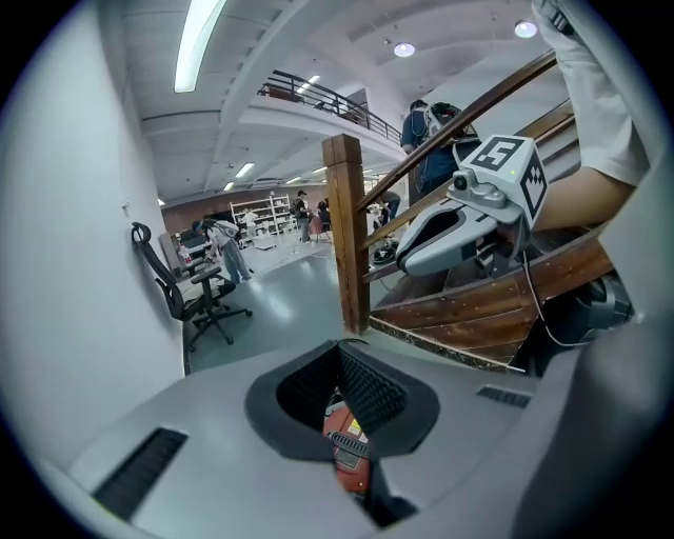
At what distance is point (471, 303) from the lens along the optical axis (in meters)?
0.661

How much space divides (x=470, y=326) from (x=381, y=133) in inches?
240.62

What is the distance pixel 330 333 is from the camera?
1214 millimetres

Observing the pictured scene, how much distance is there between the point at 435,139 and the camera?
45.6 cm

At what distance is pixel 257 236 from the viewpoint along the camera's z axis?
18.020 feet

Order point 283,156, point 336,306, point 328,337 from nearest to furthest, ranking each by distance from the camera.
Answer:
point 328,337, point 336,306, point 283,156

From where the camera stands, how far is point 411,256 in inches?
5.98

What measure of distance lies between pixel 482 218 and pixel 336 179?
0.775 metres

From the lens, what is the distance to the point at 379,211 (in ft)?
13.444

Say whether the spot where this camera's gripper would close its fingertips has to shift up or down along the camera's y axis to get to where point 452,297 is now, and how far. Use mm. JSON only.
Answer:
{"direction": "down", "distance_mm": 113}

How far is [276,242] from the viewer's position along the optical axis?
5.447 m

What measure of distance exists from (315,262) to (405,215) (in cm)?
230.1

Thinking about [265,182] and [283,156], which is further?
[265,182]

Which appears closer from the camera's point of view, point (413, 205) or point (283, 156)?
point (413, 205)

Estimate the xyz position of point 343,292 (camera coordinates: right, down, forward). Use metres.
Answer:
(0.043, 0.177, 1.065)

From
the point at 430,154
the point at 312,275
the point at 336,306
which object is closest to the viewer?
the point at 430,154

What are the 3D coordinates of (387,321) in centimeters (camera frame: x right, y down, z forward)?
(36.3, 40.9, 110.4)

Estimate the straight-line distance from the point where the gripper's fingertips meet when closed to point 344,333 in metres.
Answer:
1.188

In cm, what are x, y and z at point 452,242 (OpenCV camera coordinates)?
(10.9, -2.2, 13.2)

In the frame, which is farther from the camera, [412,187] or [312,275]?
[312,275]

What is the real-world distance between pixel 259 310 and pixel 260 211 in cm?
544.4

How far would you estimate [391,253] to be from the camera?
2402 millimetres

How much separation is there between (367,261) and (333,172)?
0.553 metres

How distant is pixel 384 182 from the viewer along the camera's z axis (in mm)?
666

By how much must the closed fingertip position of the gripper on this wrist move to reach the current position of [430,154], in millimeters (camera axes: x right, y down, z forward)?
(367, -507, 403)

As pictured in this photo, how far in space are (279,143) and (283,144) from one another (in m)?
0.119

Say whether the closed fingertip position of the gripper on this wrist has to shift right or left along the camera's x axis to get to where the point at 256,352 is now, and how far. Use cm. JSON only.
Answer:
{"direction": "left", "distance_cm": 63.2}
